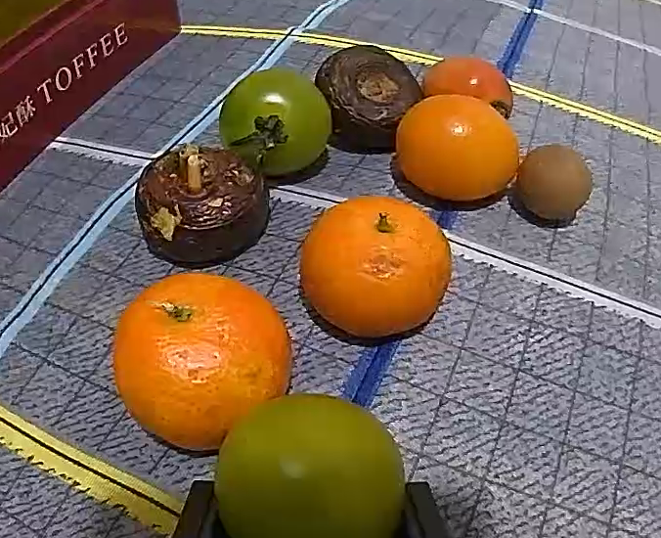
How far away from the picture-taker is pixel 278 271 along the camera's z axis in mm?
173

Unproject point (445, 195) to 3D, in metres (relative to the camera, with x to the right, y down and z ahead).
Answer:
(0.036, -0.024, 0.188)

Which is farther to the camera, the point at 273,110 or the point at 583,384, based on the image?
the point at 273,110

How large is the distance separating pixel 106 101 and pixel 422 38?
0.506 feet

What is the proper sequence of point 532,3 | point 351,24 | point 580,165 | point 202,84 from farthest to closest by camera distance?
point 532,3 > point 351,24 > point 202,84 > point 580,165

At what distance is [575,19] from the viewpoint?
31.8 cm

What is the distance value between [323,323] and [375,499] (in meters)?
0.07

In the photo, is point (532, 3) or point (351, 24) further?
point (532, 3)

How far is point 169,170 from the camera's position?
0.17 m

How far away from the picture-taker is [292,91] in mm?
186

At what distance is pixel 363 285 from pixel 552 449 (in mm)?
61

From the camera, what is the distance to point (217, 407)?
0.12 metres

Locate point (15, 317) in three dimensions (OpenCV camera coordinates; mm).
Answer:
(-95, 13, 164)

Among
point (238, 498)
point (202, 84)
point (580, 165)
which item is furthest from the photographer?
point (202, 84)

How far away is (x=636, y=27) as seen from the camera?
12.58 inches

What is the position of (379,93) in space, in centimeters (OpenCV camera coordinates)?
(1.8, -6.2, 20.6)

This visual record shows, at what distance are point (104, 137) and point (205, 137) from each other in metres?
0.04

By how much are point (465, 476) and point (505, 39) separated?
0.783 ft

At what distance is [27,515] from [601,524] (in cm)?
13.6

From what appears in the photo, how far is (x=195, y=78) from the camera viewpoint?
25.9 cm

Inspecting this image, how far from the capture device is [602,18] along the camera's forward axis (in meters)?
0.33

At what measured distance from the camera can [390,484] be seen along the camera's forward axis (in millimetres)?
101

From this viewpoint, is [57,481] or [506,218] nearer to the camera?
[57,481]
